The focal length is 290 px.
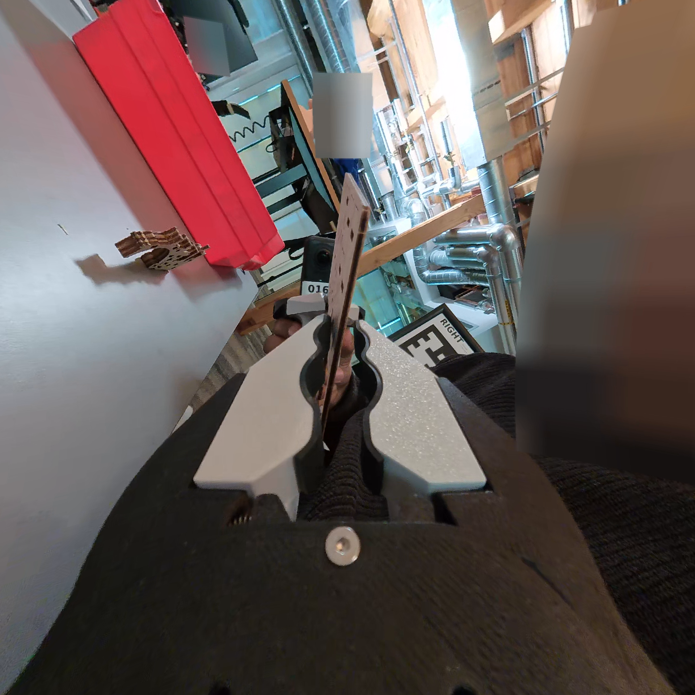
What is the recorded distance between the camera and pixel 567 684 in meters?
0.04

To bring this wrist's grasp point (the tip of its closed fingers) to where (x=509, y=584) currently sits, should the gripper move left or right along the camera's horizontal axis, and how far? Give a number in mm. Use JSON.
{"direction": "right", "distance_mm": 25}

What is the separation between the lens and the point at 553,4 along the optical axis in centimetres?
219.1

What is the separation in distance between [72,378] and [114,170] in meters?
0.24

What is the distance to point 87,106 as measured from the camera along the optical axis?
0.27 m

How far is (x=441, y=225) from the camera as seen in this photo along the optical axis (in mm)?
3027

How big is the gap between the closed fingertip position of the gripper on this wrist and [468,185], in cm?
352.3

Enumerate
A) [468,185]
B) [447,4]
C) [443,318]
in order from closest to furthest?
[443,318] < [447,4] < [468,185]

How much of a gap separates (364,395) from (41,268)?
14.18 inches

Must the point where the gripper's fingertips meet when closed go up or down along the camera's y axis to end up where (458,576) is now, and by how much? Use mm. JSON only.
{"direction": "down", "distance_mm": 51}

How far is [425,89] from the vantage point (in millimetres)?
3797

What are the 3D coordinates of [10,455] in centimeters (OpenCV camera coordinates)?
(-10.0, 3.2, 8.6)

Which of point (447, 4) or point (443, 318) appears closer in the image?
point (443, 318)

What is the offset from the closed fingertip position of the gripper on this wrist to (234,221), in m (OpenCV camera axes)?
(-0.146, -0.148, 0.224)

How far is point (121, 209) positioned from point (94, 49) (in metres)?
0.25

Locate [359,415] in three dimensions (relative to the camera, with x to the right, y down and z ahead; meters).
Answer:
(0.016, 0.090, 0.387)

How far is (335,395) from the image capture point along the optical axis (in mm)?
347

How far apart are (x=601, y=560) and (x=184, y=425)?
261 mm

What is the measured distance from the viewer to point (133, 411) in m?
0.14

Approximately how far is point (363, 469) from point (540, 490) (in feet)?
0.13

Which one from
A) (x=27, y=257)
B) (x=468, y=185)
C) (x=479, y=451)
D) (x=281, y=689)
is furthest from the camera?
(x=468, y=185)

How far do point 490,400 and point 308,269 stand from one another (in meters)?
0.24

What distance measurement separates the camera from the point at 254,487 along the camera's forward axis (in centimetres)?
6.3

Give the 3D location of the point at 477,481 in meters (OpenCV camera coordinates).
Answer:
(0.029, 0.030, 0.064)

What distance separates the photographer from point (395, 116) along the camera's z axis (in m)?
4.18

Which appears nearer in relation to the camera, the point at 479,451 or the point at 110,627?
the point at 110,627

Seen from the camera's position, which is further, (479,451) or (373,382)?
(373,382)
